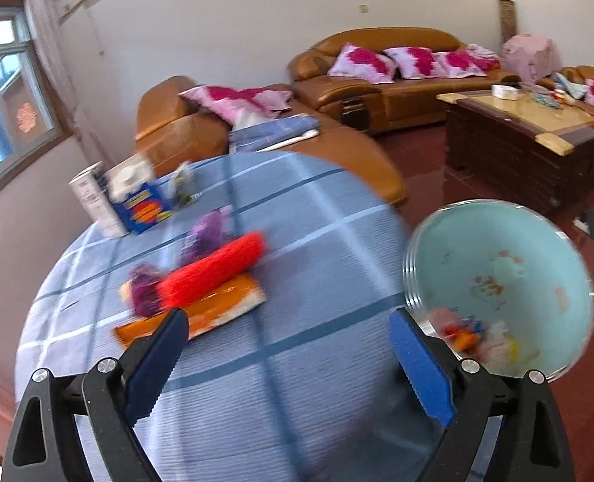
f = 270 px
depth from camera for the bin at (500, 287)
Answer in a sentence. The estimated depth of the bin at (500, 287) from the camera is 0.307 m.
Which is nearer to us in this shot, the table at (331, 230) or the spot at pixel (277, 302)? Answer in a sentence. From the camera's viewpoint, the closer of the table at (331, 230) and the spot at pixel (277, 302) is the spot at pixel (277, 302).
Check which of the spot at pixel (137, 175) and the red wrapper at (213, 267) is farther from the camera. Answer in a sentence. Between the spot at pixel (137, 175) and the red wrapper at (213, 267), the object deeper in the scene is the spot at pixel (137, 175).
please estimate depth for the spot at pixel (417, 241)
Answer in a sentence. The spot at pixel (417, 241) lies at roughly 0.249 m from the camera.
Which is at less depth: the spot at pixel (240, 51) or the spot at pixel (320, 91)? Answer in a sentence. Of the spot at pixel (240, 51) and the spot at pixel (320, 91), the one in front from the camera's view is the spot at pixel (320, 91).
Given the spot at pixel (455, 255) and the spot at pixel (341, 377), return the one farther from the camera. Answer in a sentence. From the camera's viewpoint, the farther of the spot at pixel (455, 255) and the spot at pixel (341, 377) is the spot at pixel (455, 255).
